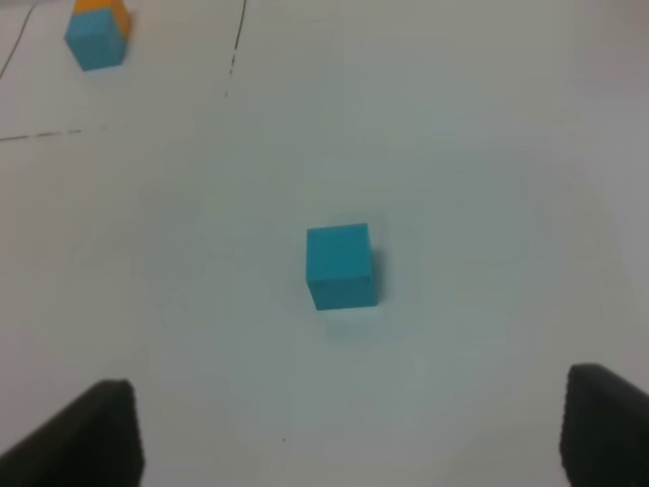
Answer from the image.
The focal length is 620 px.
approach-axis distance from the gripper tips to the cyan cube: 251 mm
the cyan cube lateral offset from jaws: 14 mm right
